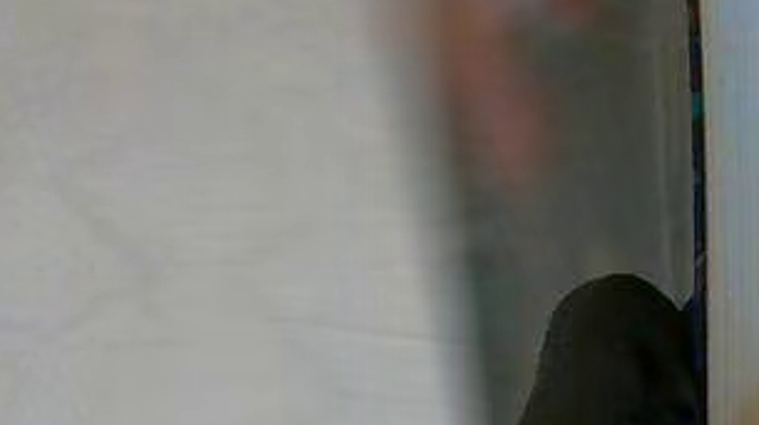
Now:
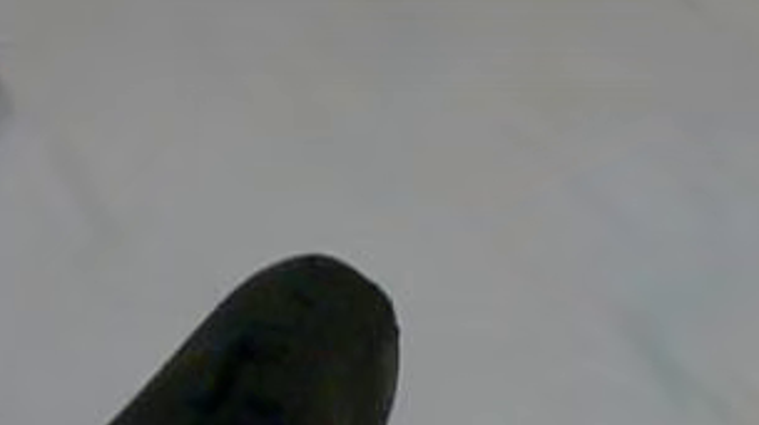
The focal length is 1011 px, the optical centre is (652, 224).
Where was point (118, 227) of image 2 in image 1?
[174, 256]
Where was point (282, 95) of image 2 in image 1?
[297, 120]
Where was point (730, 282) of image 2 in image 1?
out of view
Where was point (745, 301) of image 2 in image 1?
out of view
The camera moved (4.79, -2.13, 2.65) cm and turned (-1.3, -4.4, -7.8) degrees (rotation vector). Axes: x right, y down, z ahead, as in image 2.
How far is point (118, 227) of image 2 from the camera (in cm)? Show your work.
Match in image 1: (174, 256)
Lens distortion: small
With the camera's turn undone = (174, 256) rotated by (1.3, 4.4, 7.8) degrees = (267, 175)
Parallax in x = 267 - 118 = 149 px
Pixels from centre = 267 - 652 = -385 px
Depth = (focal length * move right - pixels from centre * move ahead) / parallax = (1011 * 4.79 - (-385) * 2.65) / 149 = (4842.69 - (-1020.25)) / 149 = 5862.94 / 149 = 39.3 cm
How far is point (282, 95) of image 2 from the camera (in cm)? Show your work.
Match in image 1: (297, 120)
Lens distortion: small
With the camera's turn undone = (297, 120) rotated by (1.3, 4.4, 7.8) degrees = (399, 58)
Parallax in x = 399 - 282 = 117 px
Pixels from centre = 399 - 652 = -253 px
Depth = (focal length * move right - pixels from centre * move ahead) / parallax = (1011 * 4.79 - (-253) * 2.65) / 117 = (4842.69 - (-670.45)) / 117 = 5513.14 / 117 = 47.1 cm
